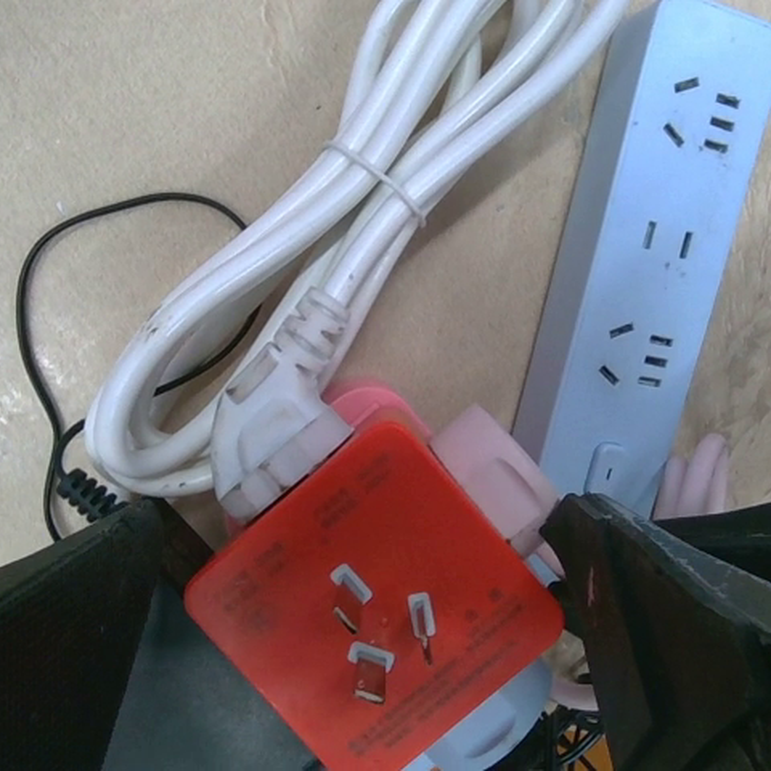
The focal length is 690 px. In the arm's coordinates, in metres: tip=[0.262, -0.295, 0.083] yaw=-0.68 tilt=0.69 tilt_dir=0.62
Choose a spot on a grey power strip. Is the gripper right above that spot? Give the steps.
Grey power strip: at (694, 57)
Where the gripper would land: (372, 504)
Gap right in the picture ≈ 0.098 m
Gap up in the picture ≈ 0.109 m
Picture right, in the arm's axes = (cos(yaw), sin(yaw)) = (cos(-0.68), sin(-0.68)) = (0.778, -0.629)
Picture up, in the arm's axes = (-sin(yaw), cos(yaw)) = (0.629, 0.778)
Move = gap right × picture right + gap up × picture up = 0.098 × (0.778, -0.629) + 0.109 × (0.629, 0.778) = (0.145, 0.023) m
Target = tip + move = (0.262, -0.295) + (0.145, 0.023) = (0.407, -0.272) m
Distance to move = √(0.145² + 0.023²) = 0.147 m
Lined up (within 0.02 m)? 0.147 ≥ 0.02, so no
